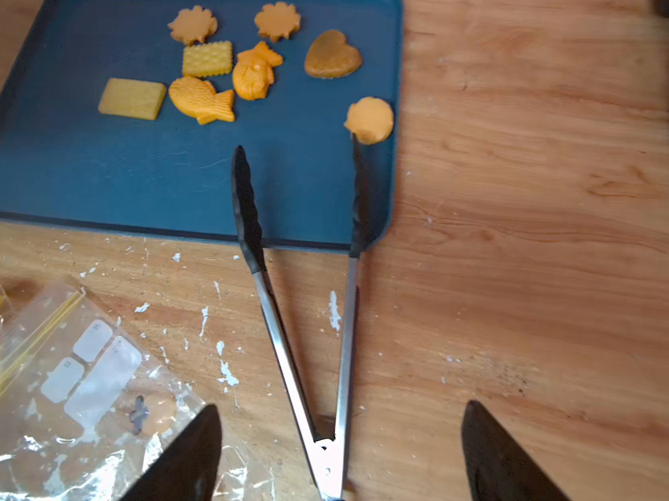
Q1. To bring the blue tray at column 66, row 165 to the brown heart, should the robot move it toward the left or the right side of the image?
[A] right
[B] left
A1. A

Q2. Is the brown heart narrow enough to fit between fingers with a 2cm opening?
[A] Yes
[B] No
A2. B

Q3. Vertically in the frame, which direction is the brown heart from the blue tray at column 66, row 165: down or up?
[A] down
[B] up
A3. B

